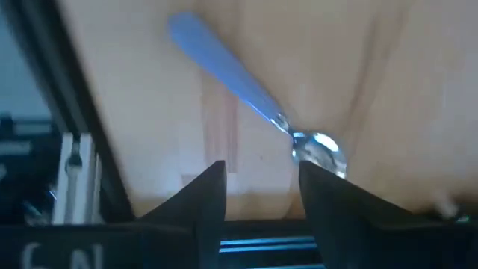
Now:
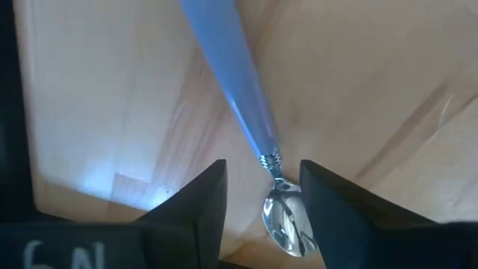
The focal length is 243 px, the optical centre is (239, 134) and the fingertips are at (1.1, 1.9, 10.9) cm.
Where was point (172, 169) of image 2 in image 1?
[218, 156]
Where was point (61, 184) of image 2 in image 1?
[150, 196]
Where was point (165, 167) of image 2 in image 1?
[212, 156]
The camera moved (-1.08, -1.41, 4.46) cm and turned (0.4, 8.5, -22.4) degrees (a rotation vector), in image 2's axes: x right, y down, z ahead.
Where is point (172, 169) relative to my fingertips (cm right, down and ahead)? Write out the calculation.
Same point in image 1: (218, 156)
Lens distortion: small
Without the rotation = (218, 156) rotated by (-0.4, -8.5, 22.4) degrees = (174, 141)
Disparity in y = 141 - 169 = -28 px
Pixels from centre = 141 - 134 = 7 px
Depth = (focal length * move down - pixels from centre * move ahead) / disparity = (243 * (-1.41) - 7 * 4.46) / (-28) = (-342.63 - 31.22) / (-28) = -373.85 / (-28) = 13.4 cm
Right of the camera = (x - centre x) * depth / focal length = (172 - 239) * 13.4 / 243 = -3.7 cm
Down from the camera = (y - centre y) * depth / focal length = (169 - 134) * 13.4 / 243 = 1.9 cm
Offset = (right, down, depth) - fingertips = (-3.7, 1.9, 13.4) - (1.1, 1.9, 10.9) = (-4.8, 0.0, 2.5) cm
Would closing now pinch that exact spot? no
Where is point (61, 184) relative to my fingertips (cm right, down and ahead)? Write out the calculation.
Same point in image 1: (150, 196)
Lens distortion: small
Without the rotation = (150, 196) rotated by (-0.4, -8.5, 22.4) degrees = (88, 154)
Disparity in y = 154 - 184 = -30 px
Pixels from centre = 154 - 134 = 20 px
Depth = (focal length * move down - pixels from centre * move ahead) / disparity = (243 * (-1.41) - 20 * 4.46) / (-30) = (-342.63 - 89.2) / (-30) = -431.83 / (-30) = 14.4 cm
Right of the camera ≈ -10.7 cm
Down from the camera ≈ 3.0 cm
Offset = (right, down, depth) - fingertips = (-10.7, 3.0, 14.4) - (1.1, 1.9, 10.9) = (-11.8, 1.1, 3.5) cm
Would closing now pinch that exact spot? no
